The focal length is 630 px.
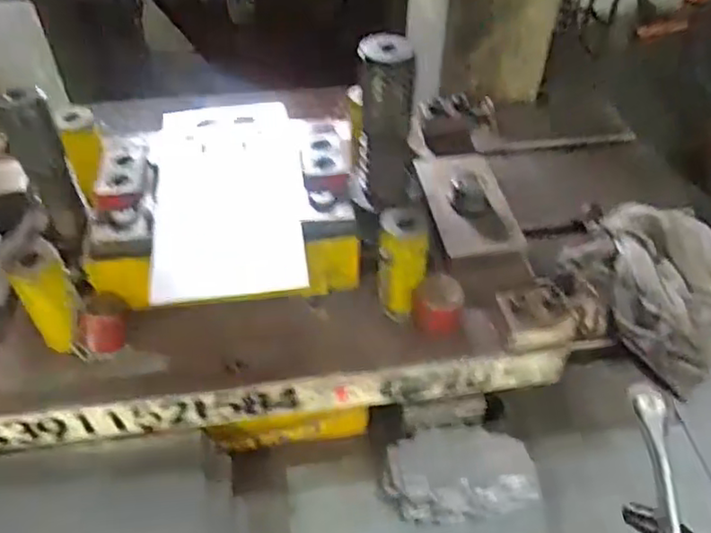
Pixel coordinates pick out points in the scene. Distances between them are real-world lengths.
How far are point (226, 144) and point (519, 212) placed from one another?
46.0 cm

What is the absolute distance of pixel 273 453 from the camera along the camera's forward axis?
612 mm

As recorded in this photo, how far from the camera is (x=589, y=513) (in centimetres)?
56.2

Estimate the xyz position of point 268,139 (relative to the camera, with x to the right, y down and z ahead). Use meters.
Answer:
(-0.086, -0.126, 0.627)

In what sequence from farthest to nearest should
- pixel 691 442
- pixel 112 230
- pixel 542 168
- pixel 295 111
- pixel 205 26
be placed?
pixel 205 26 → pixel 295 111 → pixel 542 168 → pixel 691 442 → pixel 112 230

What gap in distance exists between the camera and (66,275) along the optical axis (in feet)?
1.675

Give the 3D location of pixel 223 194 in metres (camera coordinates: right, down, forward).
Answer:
(-0.120, -0.065, 0.574)

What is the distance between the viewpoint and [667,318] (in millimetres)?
696

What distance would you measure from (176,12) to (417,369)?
6.730ft

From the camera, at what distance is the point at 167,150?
0.610m

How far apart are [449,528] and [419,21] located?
2.937 feet

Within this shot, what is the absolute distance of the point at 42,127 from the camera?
20.64 inches

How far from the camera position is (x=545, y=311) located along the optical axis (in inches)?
21.71

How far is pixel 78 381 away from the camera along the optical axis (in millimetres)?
542

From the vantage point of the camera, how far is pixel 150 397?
52.8cm

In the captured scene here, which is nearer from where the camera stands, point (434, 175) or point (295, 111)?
point (434, 175)

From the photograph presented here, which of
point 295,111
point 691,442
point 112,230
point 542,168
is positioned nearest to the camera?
point 112,230

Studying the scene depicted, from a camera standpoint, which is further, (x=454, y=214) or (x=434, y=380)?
(x=454, y=214)

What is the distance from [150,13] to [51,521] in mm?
2009

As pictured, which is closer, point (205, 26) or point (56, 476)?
point (56, 476)

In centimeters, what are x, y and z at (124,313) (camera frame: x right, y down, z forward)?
(-20.3, 4.1, 55.7)

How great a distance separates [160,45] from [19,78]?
4.338ft

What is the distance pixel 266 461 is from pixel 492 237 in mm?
312
